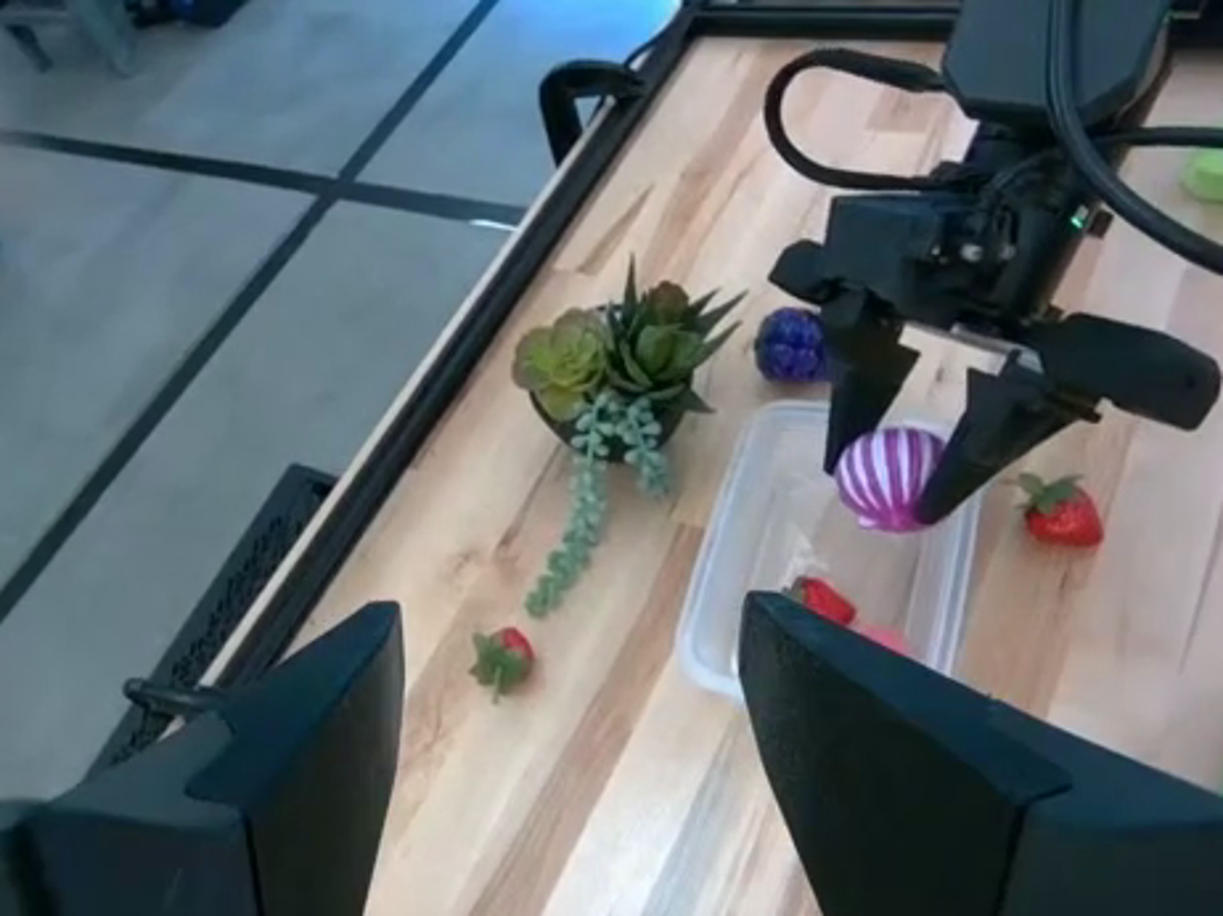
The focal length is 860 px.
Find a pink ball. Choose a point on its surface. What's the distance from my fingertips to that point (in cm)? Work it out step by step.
Where the fingertips would meet: pixel (567, 635), depth ≈ 11.0 cm
Pink ball: pixel (888, 461), depth ≈ 38.9 cm
Forward = object depth - fingertip depth = 38.9 - 11.0 = 27.9 cm
Right of the fingertips ≈ 17.2 cm
Down from the fingertips ≈ -3.0 cm
Total distance = √(forward² + right² + down²) = √(27.9² + 17.2² + (-3.0)²) = 32.9 cm
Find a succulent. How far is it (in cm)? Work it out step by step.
Position in the image: (559, 353)
Opposite edges: (532, 395), (600, 321)
Apparent span = √((600 - 532)² + (395 - 321)²) = 100 px
True span ≈ 6.0 cm
Distance = focal length × true span / apparent span = 860 × 6.0 / 100 = 51.6 cm
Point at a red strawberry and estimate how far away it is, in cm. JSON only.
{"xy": [1065, 520], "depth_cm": 42.8}
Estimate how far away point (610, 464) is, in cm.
55.7
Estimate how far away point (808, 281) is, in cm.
41.7
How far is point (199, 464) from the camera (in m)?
1.868
